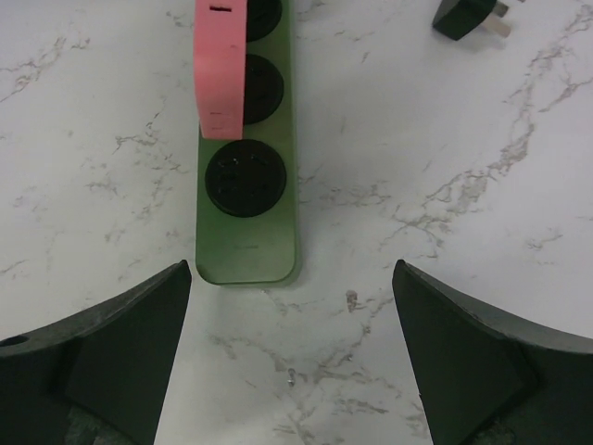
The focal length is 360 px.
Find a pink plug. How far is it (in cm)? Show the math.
Location: (220, 19)
Endpoints: (194, 68), (244, 70)
Span in pixels = √((244 − 194)² + (70 − 68)²) = 50 px
Actual span ≈ 1.6 cm
Distance from the camera = focal length × actual span ÷ span in pixels = 360 × 1.6 ÷ 50 = 11.5 cm
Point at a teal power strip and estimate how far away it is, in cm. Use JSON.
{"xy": [252, 250], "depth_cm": 15.9}
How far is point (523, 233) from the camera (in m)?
0.184
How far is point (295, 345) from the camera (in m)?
0.178
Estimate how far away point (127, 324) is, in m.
0.096
